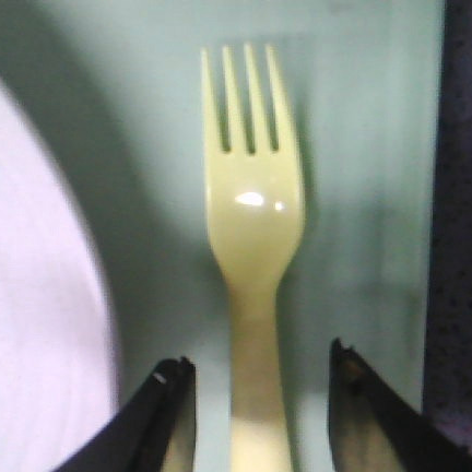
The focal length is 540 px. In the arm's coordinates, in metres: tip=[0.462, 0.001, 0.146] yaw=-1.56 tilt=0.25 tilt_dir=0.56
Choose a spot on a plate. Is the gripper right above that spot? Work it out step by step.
Plate: pixel (8, 354)
Going straight down, the gripper lands at: (272, 362)
Error right in the picture ≈ -0.073 m
Error up in the picture ≈ 0.000 m
Picture right, in the arm's axes = (cos(yaw), sin(yaw)) = (cos(-1.56), sin(-1.56)) = (0.011, -1.000)
Picture up, in the arm's axes = (-sin(yaw), cos(yaw)) = (1.000, 0.011)
Move = error right × picture right + error up × picture up = -0.073 × (0.011, -1.000) + 0.000 × (1.000, 0.011) = (-0.001, 0.073) m
Target = tip + move = (0.462, 0.001) + (-0.001, 0.073) = (0.461, 0.074) m
Length of the move = √((-0.001)² + 0.073²) = 0.073 m
Lined up (within 0.02 m)? 0.073 ≥ 0.02, so no
